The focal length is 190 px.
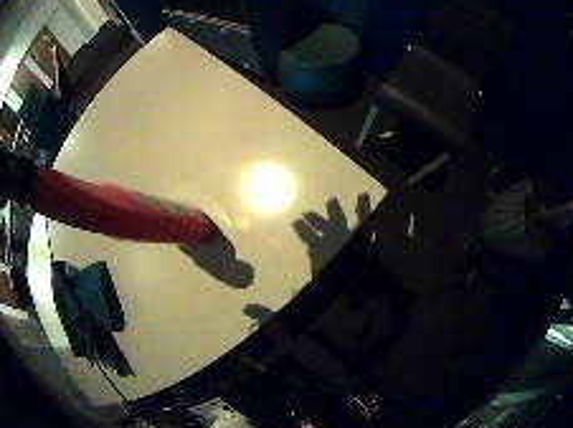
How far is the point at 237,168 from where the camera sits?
0.920ft

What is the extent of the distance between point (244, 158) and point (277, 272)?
6.72 inches

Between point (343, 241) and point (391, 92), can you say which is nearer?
point (343, 241)

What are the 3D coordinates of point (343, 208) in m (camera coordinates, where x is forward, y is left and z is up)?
(0.250, -0.076, 0.005)

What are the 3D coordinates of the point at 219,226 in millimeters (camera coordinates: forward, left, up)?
(275, 97, -21)

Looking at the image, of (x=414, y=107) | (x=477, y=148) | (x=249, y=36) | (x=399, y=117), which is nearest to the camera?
(x=414, y=107)

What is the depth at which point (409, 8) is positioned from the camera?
1.486 ft

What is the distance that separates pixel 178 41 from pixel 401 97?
812 mm

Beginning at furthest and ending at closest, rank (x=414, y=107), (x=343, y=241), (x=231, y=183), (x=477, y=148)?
(x=477, y=148) > (x=414, y=107) > (x=231, y=183) > (x=343, y=241)

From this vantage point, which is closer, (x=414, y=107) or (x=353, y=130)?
(x=414, y=107)

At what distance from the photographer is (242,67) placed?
3.719 feet

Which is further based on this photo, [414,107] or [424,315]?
[424,315]

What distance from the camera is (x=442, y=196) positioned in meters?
0.97

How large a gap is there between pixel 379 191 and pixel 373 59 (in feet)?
4.22

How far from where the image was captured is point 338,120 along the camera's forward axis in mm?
1067

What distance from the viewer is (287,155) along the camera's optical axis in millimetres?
270

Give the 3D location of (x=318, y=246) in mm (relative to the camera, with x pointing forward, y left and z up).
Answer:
(251, -41, -44)

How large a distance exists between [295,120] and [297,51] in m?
0.90

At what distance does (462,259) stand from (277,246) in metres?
1.33

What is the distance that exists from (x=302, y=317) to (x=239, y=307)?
0.93m

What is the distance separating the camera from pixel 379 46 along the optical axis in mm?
802

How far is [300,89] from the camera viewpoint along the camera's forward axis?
963 mm

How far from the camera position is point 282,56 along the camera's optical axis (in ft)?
2.71
